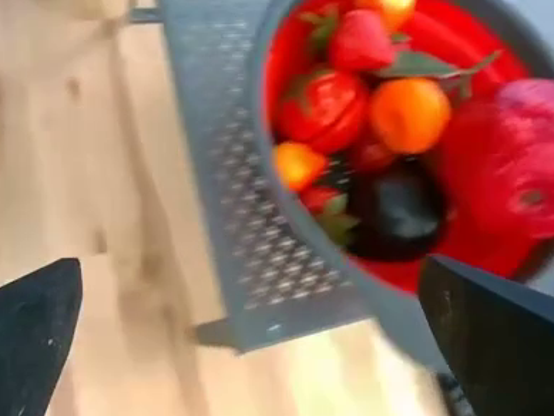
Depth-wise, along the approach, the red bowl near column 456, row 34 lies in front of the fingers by 0.207 m.
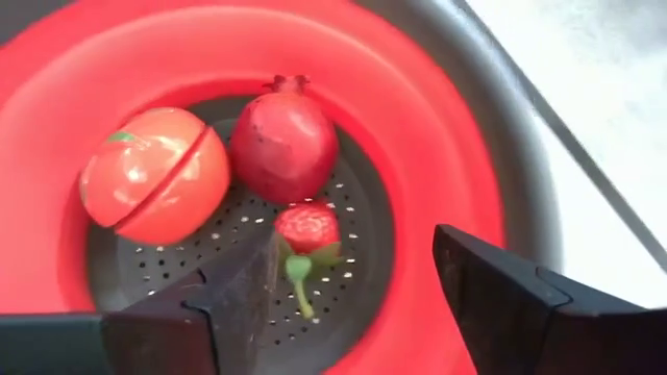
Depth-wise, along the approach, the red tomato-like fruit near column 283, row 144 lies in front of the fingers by 0.034 m.
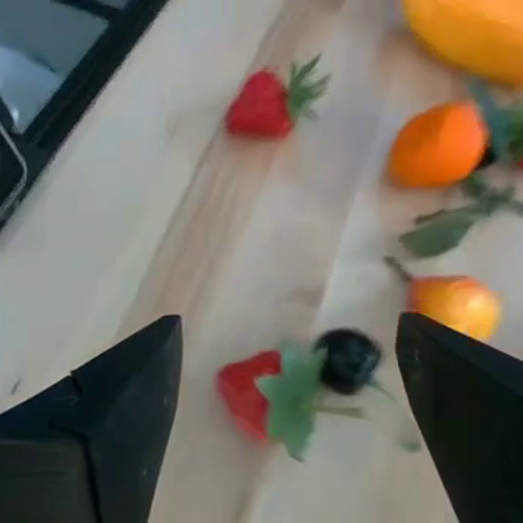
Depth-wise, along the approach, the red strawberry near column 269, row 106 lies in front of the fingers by 0.136 m.
